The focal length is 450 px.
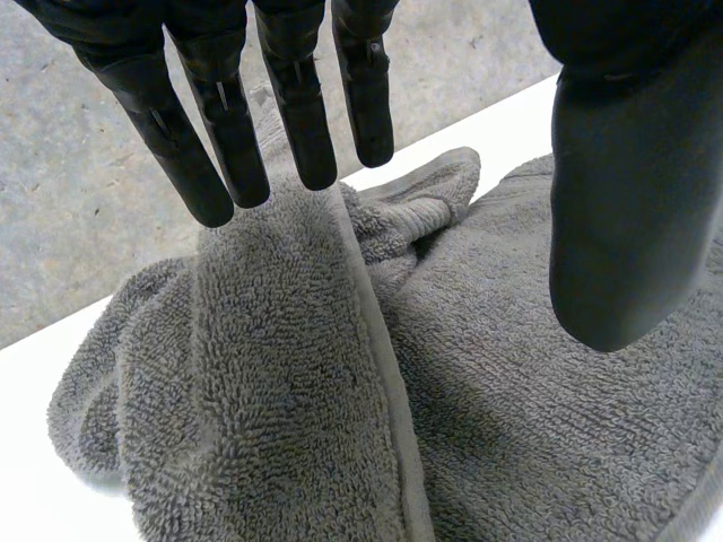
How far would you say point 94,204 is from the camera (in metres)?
0.542

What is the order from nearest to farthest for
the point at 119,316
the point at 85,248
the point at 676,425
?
the point at 676,425 < the point at 119,316 < the point at 85,248

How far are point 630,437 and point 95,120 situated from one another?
1.982 feet

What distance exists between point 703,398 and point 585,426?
0.116ft

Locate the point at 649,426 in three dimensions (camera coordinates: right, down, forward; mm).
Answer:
(82, 44, 126)

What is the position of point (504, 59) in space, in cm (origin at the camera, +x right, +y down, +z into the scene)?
(24.5, -37.2, 76.0)

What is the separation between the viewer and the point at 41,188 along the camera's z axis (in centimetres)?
51.5

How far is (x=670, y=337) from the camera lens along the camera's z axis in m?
0.150

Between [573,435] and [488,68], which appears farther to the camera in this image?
[488,68]

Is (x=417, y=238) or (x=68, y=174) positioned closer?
(x=417, y=238)

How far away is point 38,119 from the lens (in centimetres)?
49.8

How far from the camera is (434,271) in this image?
0.210 m

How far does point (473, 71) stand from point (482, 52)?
0.116 feet

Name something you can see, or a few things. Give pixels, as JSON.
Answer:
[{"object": "stitched hem", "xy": [377, 340]}]

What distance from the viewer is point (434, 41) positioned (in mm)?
693

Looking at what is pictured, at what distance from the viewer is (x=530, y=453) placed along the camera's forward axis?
129 mm

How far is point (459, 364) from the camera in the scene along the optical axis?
15.8 centimetres

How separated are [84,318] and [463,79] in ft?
2.159
